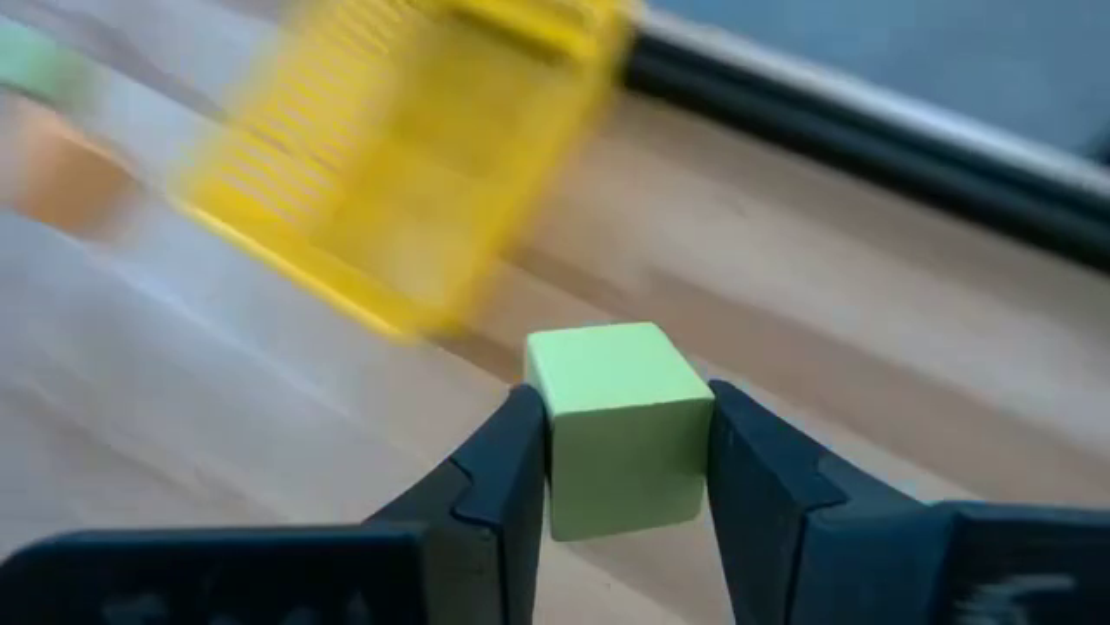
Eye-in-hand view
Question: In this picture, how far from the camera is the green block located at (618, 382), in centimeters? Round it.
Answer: Its depth is about 10 cm.

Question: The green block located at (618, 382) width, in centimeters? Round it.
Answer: Somewhere near 3 cm.

